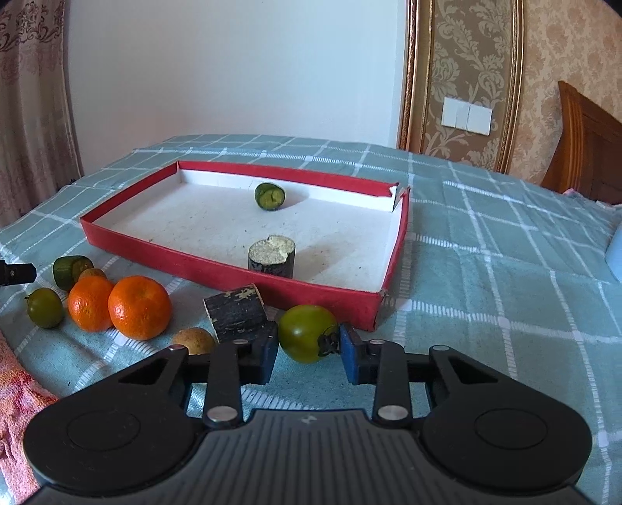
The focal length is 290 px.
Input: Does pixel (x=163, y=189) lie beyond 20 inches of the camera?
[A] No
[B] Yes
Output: [A] No
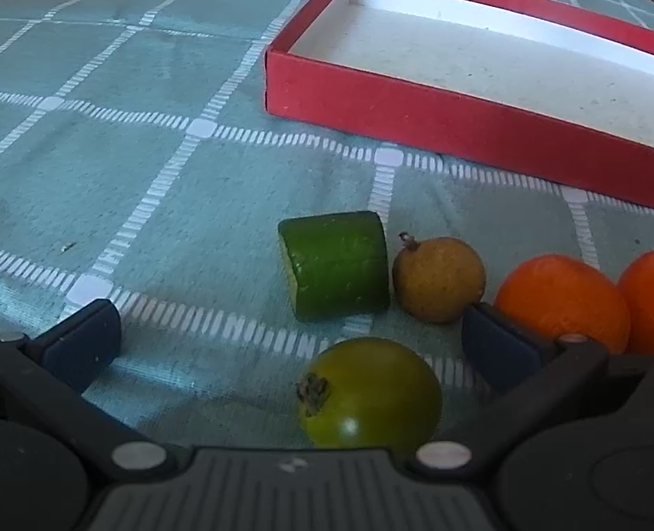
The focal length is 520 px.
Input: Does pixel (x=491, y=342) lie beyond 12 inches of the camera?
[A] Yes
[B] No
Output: [B] No
